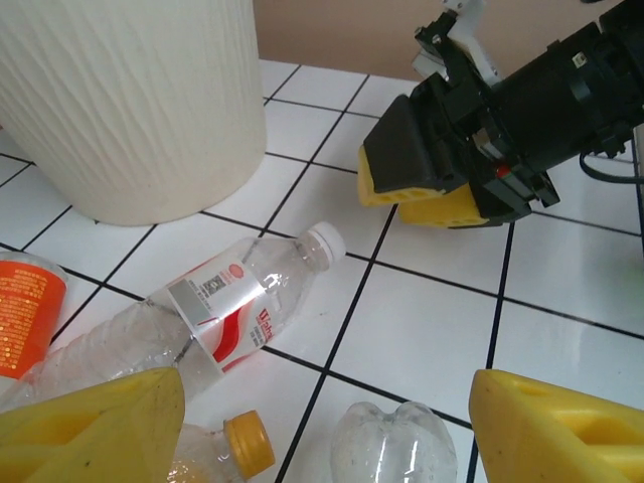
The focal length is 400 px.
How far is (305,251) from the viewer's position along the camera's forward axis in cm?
28.9

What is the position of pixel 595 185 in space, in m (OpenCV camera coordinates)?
(0.254, -0.054, 0.364)

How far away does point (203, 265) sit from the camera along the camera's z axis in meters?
0.258

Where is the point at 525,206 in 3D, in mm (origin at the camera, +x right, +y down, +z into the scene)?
(127, -23, 244)

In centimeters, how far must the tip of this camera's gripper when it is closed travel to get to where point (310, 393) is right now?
17.7

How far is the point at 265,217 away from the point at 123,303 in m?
0.137

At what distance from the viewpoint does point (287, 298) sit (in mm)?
263

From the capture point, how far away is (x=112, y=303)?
31.4cm

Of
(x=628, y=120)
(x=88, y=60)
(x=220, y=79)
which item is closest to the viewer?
(x=628, y=120)

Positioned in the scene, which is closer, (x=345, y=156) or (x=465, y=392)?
(x=465, y=392)

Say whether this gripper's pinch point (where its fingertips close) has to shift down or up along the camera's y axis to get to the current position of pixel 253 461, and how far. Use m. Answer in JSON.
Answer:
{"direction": "down", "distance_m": 0.074}

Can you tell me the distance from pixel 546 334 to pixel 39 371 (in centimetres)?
33.1

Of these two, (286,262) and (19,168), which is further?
(19,168)

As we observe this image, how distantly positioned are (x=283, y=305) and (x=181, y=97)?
167mm

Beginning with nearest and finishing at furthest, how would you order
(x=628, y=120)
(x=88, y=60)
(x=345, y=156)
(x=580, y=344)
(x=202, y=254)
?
(x=628, y=120) → (x=88, y=60) → (x=580, y=344) → (x=202, y=254) → (x=345, y=156)

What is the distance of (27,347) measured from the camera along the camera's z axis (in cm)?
25.1

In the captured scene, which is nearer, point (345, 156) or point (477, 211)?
point (477, 211)

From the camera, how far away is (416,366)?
0.266 meters

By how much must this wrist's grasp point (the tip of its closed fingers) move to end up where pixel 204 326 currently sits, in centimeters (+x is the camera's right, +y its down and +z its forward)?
(-6.8, 1.4, 13.6)

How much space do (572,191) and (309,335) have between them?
0.275 meters

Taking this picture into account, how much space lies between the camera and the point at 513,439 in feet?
0.242

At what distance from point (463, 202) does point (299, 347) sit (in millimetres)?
151

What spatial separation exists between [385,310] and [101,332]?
192mm

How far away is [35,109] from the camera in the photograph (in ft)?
0.868

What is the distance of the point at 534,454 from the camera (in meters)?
0.067

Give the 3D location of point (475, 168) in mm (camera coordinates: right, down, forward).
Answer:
(84, -40, 213)

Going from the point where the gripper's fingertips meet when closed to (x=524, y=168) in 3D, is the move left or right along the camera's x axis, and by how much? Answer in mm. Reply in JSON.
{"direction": "right", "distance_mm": 108}
